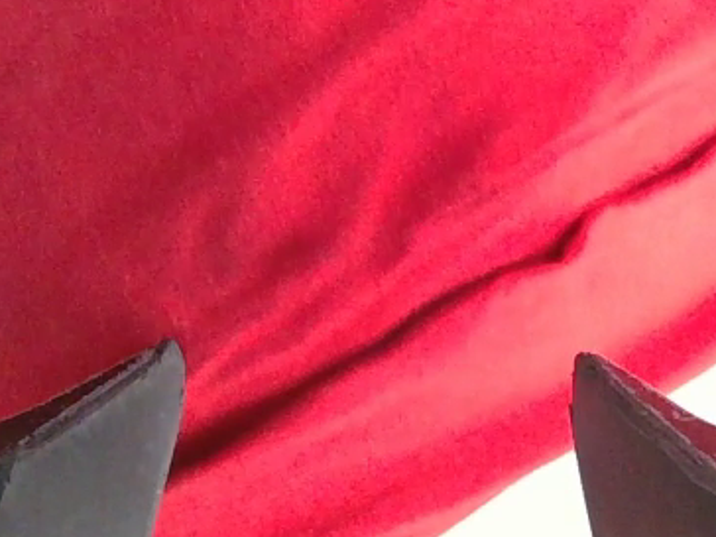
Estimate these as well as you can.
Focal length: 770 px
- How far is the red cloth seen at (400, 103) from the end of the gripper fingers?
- Approx. 0.050 m
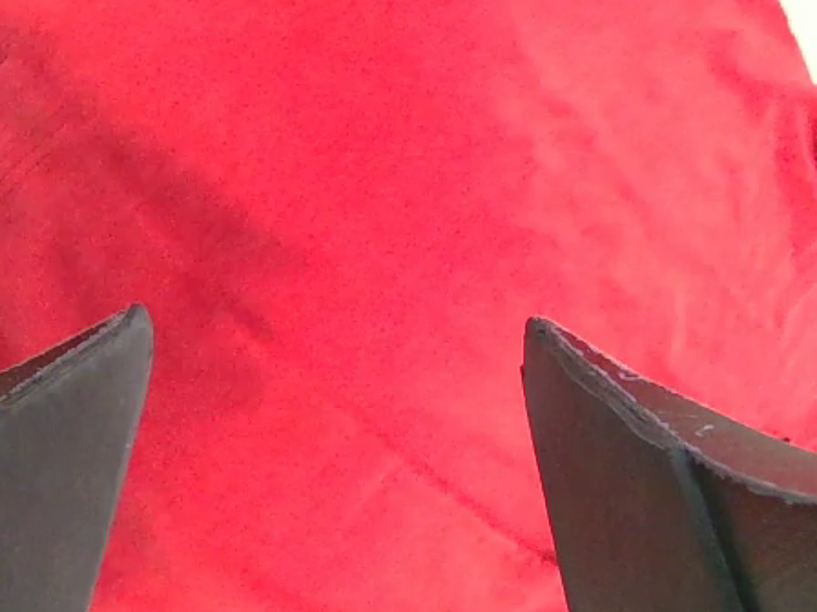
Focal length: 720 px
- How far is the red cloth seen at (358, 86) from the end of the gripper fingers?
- Approx. 0.109 m
